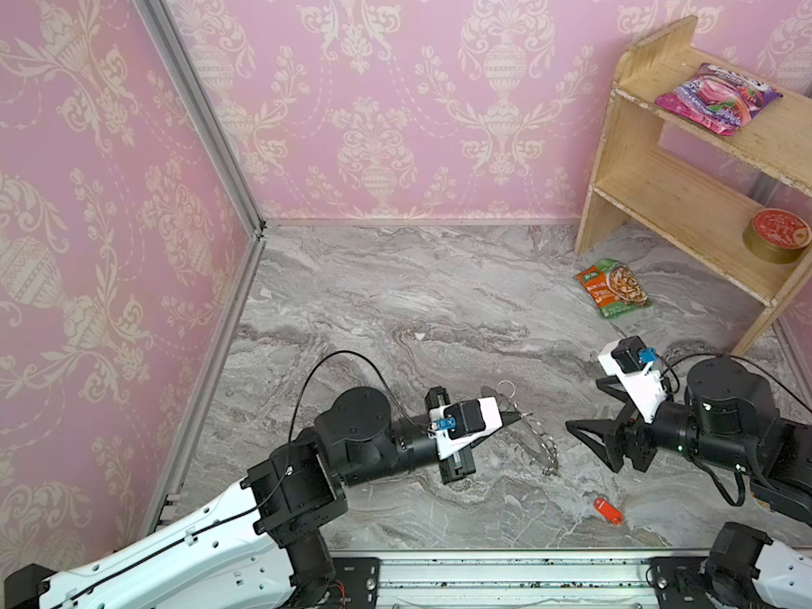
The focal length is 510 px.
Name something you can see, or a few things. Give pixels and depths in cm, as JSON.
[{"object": "red round tin", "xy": [775, 237], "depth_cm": 86.3}, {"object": "aluminium base rail", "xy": [619, 595], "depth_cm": 73.9}, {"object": "wooden shelf", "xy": [741, 180], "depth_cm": 118.8}, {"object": "green orange snack packet", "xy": [611, 286], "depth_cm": 110.3}, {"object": "pink snack bag", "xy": [722, 100], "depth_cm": 76.1}]
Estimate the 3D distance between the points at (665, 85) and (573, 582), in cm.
79.7
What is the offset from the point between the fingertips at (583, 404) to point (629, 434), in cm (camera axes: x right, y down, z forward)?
2.8, 0.6, -10.5
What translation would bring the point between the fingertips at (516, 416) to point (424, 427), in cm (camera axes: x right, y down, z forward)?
-10.5, -0.4, -5.4
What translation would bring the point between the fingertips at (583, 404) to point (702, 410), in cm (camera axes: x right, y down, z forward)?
8.1, -3.6, -16.5
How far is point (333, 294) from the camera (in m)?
1.101
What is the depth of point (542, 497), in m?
0.830
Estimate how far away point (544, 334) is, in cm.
103.5
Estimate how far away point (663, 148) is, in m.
1.106
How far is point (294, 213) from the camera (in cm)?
126.1
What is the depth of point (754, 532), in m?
0.665
